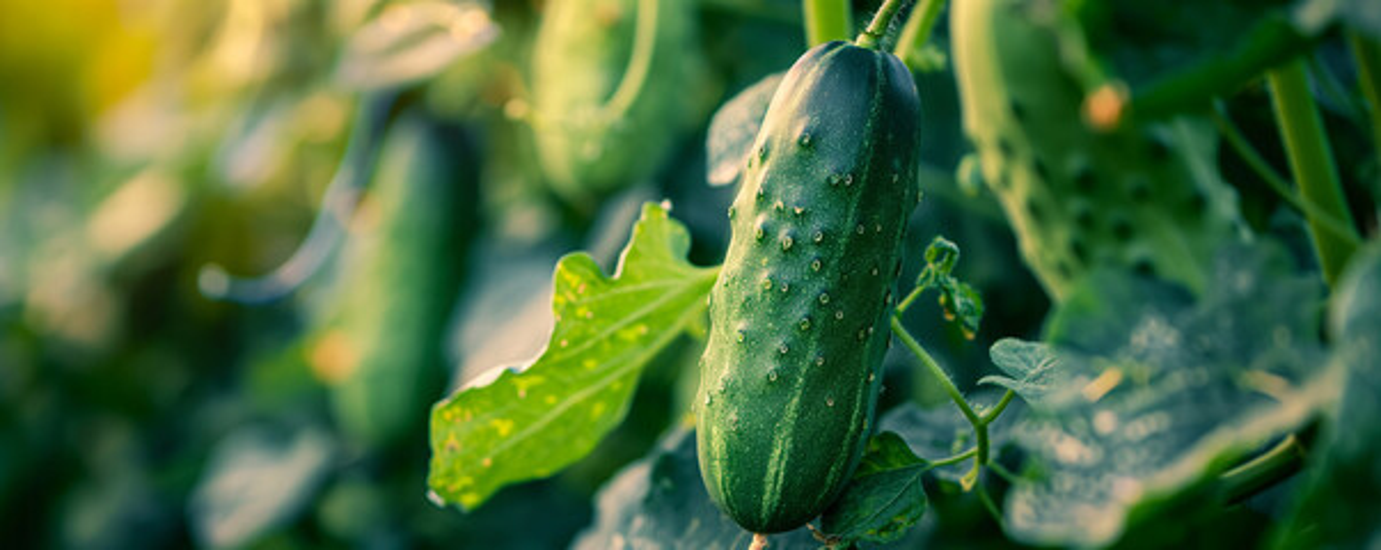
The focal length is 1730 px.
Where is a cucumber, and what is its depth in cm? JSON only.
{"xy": [807, 289], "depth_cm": 40.1}
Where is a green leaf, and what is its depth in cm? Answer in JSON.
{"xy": [571, 367], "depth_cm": 46.8}
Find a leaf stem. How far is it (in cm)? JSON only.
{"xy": [1311, 163], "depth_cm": 45.5}
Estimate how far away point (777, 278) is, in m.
0.403
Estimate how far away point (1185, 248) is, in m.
0.523
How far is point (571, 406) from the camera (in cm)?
47.7
